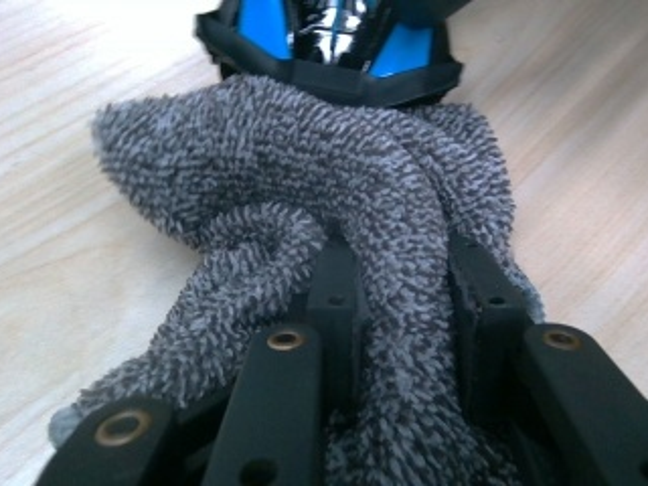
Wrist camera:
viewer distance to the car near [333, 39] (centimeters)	12
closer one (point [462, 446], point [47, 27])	point [462, 446]
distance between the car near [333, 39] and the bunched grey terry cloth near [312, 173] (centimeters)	5
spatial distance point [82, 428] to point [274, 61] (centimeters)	9
